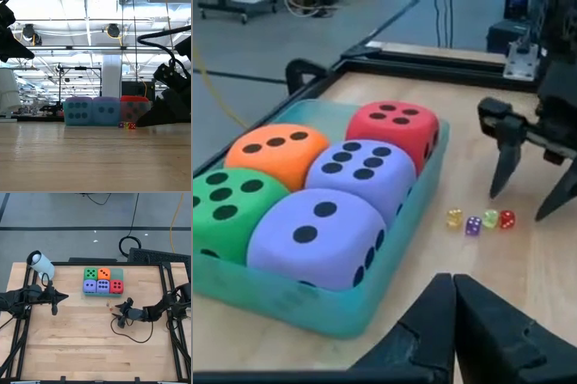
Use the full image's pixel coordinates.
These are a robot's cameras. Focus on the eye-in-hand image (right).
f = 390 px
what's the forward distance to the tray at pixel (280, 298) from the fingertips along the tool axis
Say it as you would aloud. fourteen centimetres
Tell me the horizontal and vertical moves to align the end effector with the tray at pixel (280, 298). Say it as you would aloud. left ten centimetres, then down nine centimetres
